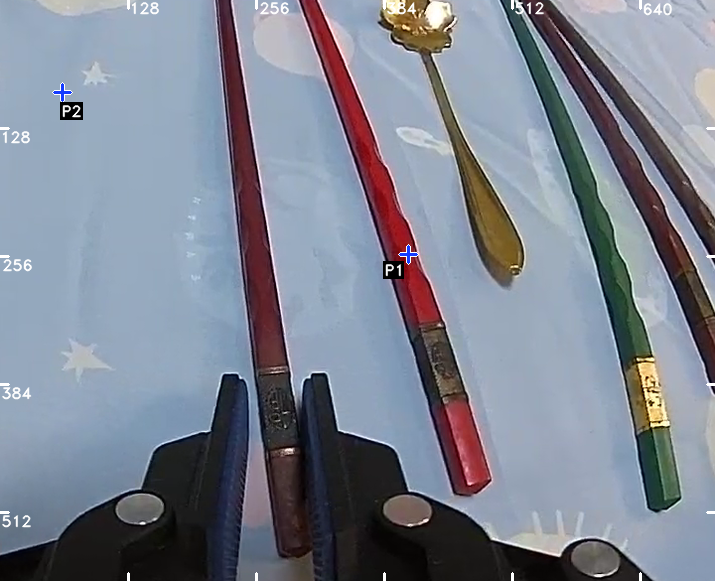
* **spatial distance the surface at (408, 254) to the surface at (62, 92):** 11 cm
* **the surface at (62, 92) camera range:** 16 cm
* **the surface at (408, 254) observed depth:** 15 cm
